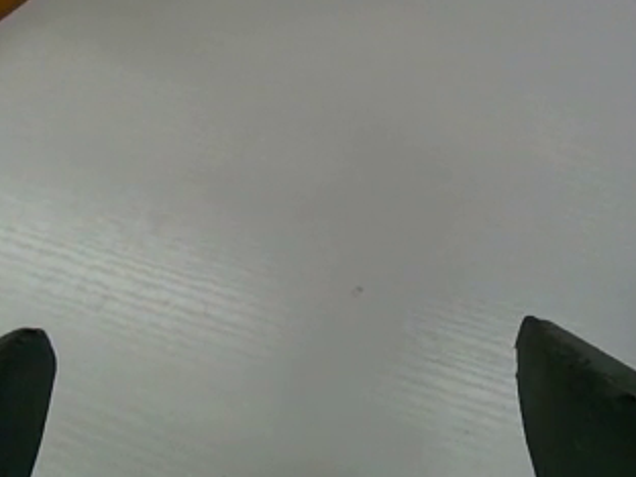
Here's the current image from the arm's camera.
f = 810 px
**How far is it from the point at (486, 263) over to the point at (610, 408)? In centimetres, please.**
22.6 centimetres

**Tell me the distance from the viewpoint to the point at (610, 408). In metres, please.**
0.102 metres

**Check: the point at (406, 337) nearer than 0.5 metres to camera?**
yes

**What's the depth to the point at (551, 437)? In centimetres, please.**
12.7 centimetres

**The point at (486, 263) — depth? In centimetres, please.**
32.5 centimetres

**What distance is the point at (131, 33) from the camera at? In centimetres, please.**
36.2 centimetres

